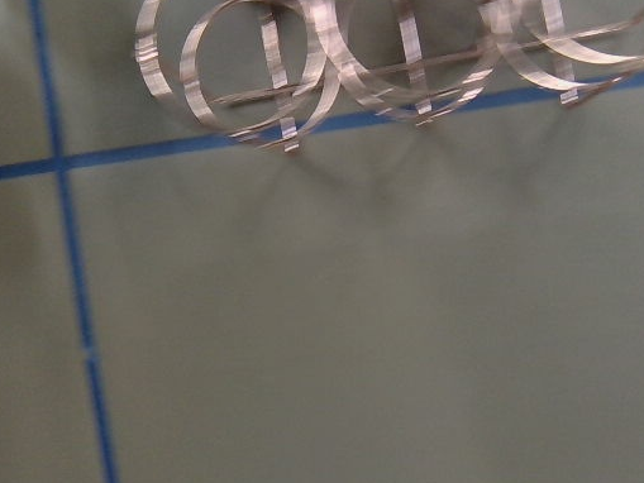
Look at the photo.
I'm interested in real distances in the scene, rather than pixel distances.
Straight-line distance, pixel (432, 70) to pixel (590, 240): 5.7 inches.
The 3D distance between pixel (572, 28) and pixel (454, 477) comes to 11.6 inches.
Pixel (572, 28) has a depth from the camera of 14.0 inches.
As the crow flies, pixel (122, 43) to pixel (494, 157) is 10.1 inches.
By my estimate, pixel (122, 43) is 15.4 inches from the camera.
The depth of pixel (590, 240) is 14.5 inches.
